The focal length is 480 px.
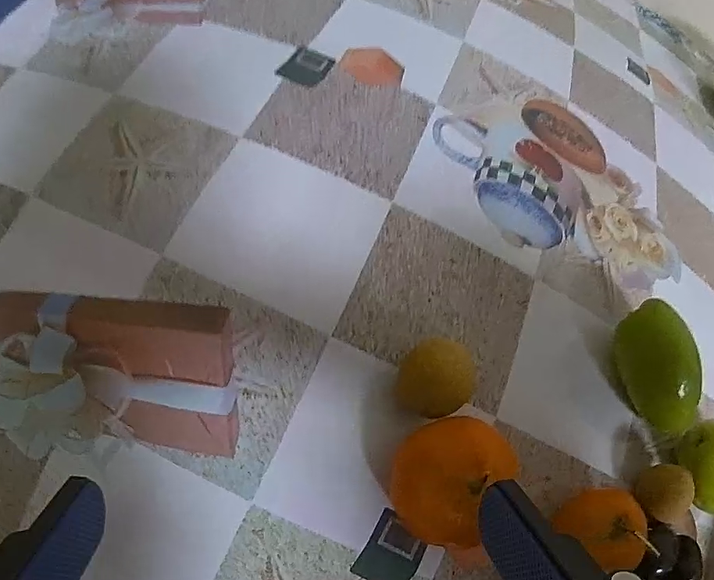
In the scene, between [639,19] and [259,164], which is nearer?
[259,164]

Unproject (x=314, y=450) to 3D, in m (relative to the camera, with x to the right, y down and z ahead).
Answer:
(-0.013, 0.051, 0.147)

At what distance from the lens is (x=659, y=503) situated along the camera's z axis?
15.0 centimetres

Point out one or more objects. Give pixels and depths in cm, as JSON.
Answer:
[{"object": "largest orange", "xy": [445, 474], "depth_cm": 12.3}]

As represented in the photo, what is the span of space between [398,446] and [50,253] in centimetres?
14.4

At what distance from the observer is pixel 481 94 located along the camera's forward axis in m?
0.224

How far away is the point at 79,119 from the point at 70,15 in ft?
0.298

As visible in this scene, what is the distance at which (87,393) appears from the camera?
137mm

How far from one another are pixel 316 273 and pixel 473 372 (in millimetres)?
64

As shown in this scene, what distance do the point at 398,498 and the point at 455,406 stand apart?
34 mm

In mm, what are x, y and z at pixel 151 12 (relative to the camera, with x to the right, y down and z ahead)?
(-102, -152, 208)

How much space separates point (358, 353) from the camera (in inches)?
6.41

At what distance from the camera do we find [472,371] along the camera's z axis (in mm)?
150

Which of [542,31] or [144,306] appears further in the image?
[542,31]

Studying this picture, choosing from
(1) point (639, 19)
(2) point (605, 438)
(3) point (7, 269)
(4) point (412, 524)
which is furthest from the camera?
(1) point (639, 19)

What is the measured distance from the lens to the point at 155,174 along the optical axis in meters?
0.172

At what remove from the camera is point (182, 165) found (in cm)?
17.6

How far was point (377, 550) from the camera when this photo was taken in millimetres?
139
